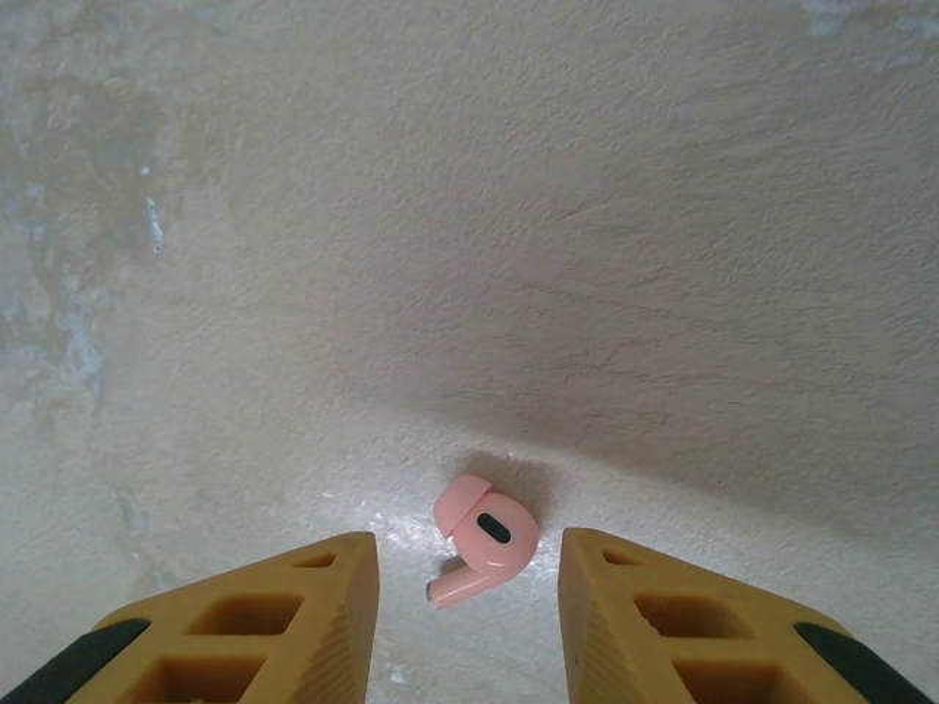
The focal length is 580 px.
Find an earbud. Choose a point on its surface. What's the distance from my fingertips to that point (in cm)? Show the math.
Where the fingertips would meet: at (470, 556), depth ~ 9.4 cm
Earbud: at (479, 540), depth ~ 10.8 cm
Forward = object depth - fingertip depth = 10.8 - 9.4 = 1.4 cm
Right of the fingertips ~ 0.2 cm
Down from the fingertips ~ 0.2 cm
Distance = sqrt(forward**2 + right**2 + down**2) = sqrt(1.4**2 + 0.2**2 + 0.2**2) = 1.4 cm
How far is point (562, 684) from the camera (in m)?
0.123
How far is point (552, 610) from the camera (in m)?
0.124
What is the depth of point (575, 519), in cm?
11.5
